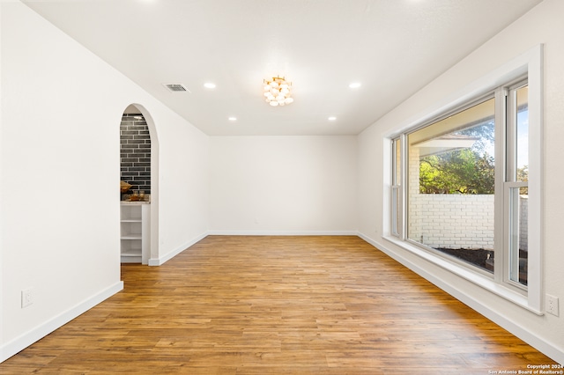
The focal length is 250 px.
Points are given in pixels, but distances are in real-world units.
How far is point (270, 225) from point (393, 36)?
5.21m

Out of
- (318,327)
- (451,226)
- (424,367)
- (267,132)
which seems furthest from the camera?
(267,132)

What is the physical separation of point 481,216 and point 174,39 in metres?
3.66

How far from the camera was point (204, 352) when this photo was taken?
6.08 feet

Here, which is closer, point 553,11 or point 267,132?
point 553,11

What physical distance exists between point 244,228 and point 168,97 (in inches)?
152

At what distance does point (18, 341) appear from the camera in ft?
6.03

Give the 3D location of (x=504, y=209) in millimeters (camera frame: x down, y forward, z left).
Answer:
(212, 2369, -2097)

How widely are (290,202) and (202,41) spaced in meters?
4.79

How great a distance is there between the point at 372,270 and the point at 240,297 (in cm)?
203

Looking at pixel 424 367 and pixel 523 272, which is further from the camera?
pixel 523 272

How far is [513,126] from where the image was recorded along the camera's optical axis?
2.36m

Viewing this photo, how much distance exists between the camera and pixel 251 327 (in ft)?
7.20

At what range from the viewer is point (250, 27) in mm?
2150

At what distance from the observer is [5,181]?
1.77 meters

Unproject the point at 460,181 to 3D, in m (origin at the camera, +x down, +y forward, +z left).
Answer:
(-0.07, 3.17, -2.25)

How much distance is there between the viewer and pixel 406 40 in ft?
7.66

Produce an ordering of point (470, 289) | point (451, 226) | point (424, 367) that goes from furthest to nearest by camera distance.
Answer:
1. point (451, 226)
2. point (470, 289)
3. point (424, 367)

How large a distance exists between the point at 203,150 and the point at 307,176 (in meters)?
2.73

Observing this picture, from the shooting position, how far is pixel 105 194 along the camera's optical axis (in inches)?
110

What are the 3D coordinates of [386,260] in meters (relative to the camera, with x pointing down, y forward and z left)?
(1.25, 4.32, -1.79)

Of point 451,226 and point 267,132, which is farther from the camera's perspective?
point 267,132

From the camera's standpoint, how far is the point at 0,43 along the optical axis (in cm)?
174
